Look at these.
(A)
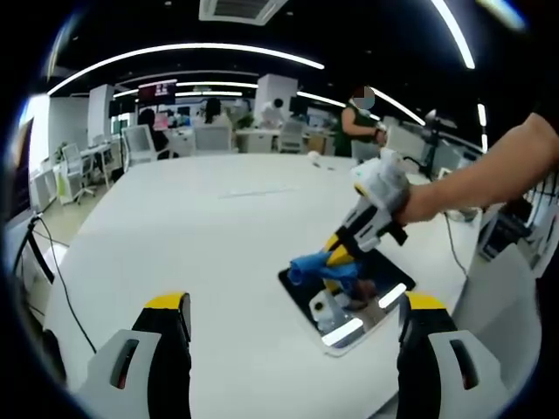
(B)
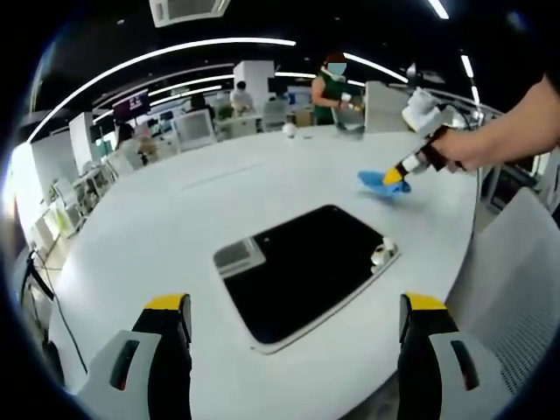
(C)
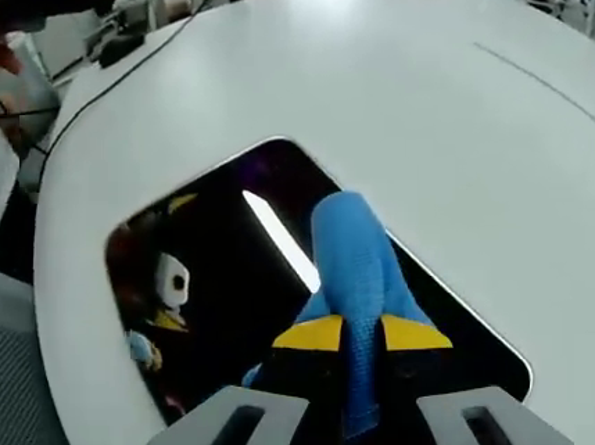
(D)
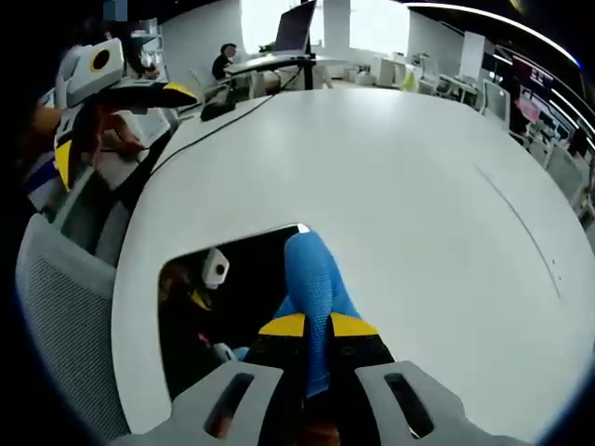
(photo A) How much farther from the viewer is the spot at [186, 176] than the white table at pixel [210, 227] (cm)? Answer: Seen from the camera, the spot at [186, 176] lies further off than the white table at pixel [210, 227] by about 26.1 centimeters.
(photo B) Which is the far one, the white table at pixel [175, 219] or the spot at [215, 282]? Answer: Of the white table at pixel [175, 219] and the spot at [215, 282], the one sitting further away is the white table at pixel [175, 219].
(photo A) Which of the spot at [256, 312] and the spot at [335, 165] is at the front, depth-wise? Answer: When the spot at [256, 312] and the spot at [335, 165] are compared by distance to the camera, the closer is the spot at [256, 312].
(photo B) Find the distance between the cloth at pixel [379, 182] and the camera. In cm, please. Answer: The camera sees the cloth at pixel [379, 182] at a depth of 35.4 centimeters.
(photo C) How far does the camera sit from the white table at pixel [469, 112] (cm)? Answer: The depth of the white table at pixel [469, 112] is 20.8 centimeters.
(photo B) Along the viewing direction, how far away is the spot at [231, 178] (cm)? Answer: The distance from the camera to the spot at [231, 178] is 49.4 centimeters.
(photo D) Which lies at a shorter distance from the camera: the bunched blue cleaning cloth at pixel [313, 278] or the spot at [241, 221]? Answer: The bunched blue cleaning cloth at pixel [313, 278] and the spot at [241, 221] differ in depth, and the closer of them is the bunched blue cleaning cloth at pixel [313, 278].
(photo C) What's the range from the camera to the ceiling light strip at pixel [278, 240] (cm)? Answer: From where the picture was taken, the ceiling light strip at pixel [278, 240] is about 16.1 centimeters away.
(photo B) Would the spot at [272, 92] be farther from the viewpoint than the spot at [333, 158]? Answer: Yes
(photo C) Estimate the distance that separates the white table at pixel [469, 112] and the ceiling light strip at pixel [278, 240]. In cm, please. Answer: As the crow flies, the white table at pixel [469, 112] to the ceiling light strip at pixel [278, 240] is 19.5 centimeters.
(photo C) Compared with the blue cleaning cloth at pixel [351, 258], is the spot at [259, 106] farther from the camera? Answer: Yes
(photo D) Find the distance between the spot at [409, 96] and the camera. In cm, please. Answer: Judging by eye, the spot at [409, 96] is 48.4 centimeters from the camera.
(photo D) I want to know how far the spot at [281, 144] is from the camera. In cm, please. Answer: Judging by eye, the spot at [281, 144] is 27.6 centimeters from the camera.
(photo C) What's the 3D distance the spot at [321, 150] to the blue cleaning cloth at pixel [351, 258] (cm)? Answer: Between the spot at [321, 150] and the blue cleaning cloth at pixel [351, 258], the distance is 10.2 centimeters.
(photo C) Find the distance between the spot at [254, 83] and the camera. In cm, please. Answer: In camera coordinates, the spot at [254, 83] has a depth of 26.4 centimeters.
